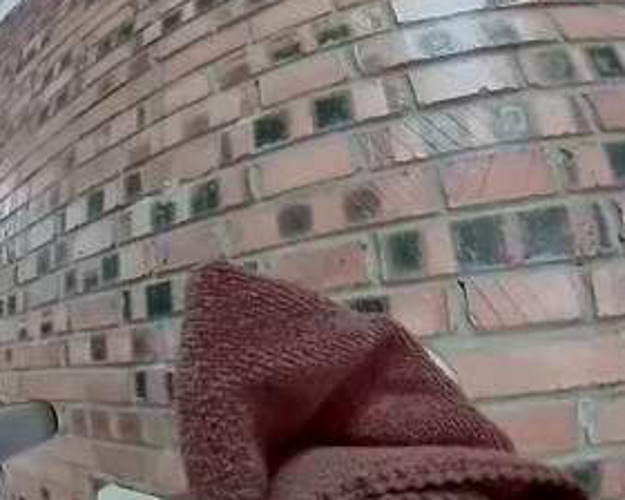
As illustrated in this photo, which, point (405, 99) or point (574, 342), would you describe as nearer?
point (574, 342)

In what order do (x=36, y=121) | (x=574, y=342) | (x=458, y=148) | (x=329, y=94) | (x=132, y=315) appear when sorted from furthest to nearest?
(x=36, y=121) → (x=132, y=315) → (x=329, y=94) → (x=458, y=148) → (x=574, y=342)

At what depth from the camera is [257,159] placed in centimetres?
41.4

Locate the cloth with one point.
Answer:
(313, 452)

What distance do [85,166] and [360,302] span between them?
53.2cm

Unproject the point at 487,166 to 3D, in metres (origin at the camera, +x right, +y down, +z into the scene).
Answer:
(0.176, -0.088, 0.331)

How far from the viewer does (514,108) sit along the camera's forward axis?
13.06 inches

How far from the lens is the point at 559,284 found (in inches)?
11.37

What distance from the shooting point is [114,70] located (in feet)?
1.83

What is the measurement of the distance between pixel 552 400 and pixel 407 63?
385mm

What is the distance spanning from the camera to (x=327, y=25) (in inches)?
16.59

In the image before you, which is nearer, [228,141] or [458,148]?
[458,148]

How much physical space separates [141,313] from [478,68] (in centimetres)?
51.9

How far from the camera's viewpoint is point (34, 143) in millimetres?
625

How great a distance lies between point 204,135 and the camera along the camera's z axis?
452 millimetres

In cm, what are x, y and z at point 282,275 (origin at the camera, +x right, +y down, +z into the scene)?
(-3.4, 2.8, 37.6)

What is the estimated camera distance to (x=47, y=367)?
19.37 inches

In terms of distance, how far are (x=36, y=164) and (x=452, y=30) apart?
788mm
